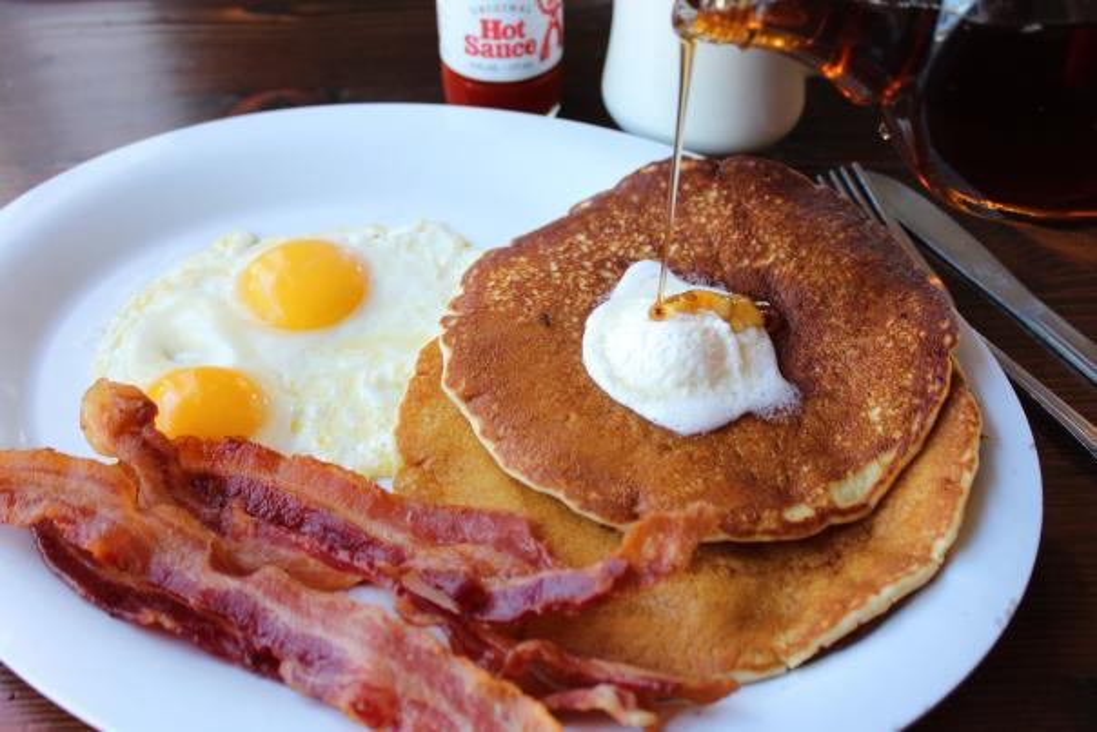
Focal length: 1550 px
How far into the scene is the silver knife, counting from the camera? Answer in meters.
=> The camera is 0.495 meters from the silver knife.
Which is further into the scene, the pancake @ (721, 580) or the fried egg @ (289, 336)?
=> The farther one is the fried egg.
How far would I have to move to get from the pancake @ (721, 580) to the silver knife @ (985, 273) in a straight line? Answer in meters.
=> Roughly 0.165 meters.
Pick the nearer of the surface at (320, 164) and the stack of pancakes.
=> That would be the stack of pancakes.
Is the gap between the camera and the surface at (1043, 108) smaller than 0.2 meters? Reply YES or NO.
=> NO
